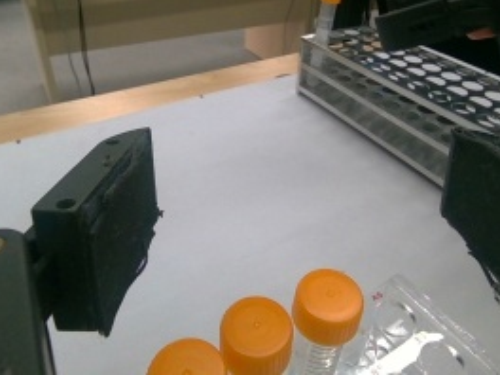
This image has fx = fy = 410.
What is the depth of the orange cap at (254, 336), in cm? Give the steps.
Physical span: about 2.0 cm
Edges: (220, 336), (292, 336)
Span in the image = 292 - 220 = 72 px
Distance = focal length * physical span / span in the image = 410 * 2.0 / 72 = 11.4 cm
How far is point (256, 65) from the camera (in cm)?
63.3
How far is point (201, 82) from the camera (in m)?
0.576
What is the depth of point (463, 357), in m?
0.163
